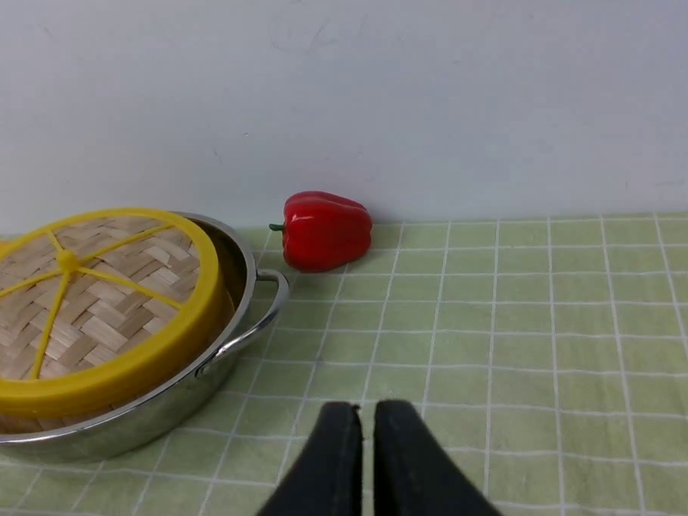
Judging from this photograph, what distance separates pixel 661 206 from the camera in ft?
2.180

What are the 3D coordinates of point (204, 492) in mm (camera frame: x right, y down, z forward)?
(-101, 170, 496)

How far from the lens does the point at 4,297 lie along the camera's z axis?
55.2 cm

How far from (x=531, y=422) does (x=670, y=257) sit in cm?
22.7

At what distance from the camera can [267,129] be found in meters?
0.688

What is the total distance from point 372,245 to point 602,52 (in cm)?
27.4

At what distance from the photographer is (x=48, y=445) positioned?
476 millimetres

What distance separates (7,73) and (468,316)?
1.682 feet

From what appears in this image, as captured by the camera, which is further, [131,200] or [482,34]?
[131,200]

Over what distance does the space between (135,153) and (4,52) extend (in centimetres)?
15.3

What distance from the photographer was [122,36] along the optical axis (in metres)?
0.649

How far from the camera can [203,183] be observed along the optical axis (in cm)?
74.5

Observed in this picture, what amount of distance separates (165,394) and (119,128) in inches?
13.55

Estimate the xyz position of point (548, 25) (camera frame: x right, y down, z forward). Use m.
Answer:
(0.168, -0.191, 0.574)

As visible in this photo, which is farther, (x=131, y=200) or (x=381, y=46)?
(x=131, y=200)

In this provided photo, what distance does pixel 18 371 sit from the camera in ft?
1.644

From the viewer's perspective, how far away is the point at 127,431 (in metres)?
0.493

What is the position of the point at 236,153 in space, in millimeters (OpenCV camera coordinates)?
(-110, -108, 712)

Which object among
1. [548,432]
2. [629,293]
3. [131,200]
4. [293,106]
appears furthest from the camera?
[131,200]

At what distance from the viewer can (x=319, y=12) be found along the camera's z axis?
60.2 cm

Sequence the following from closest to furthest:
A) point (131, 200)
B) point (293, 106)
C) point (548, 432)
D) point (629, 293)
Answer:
point (548, 432) → point (629, 293) → point (293, 106) → point (131, 200)

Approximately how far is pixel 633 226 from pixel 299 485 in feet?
2.098
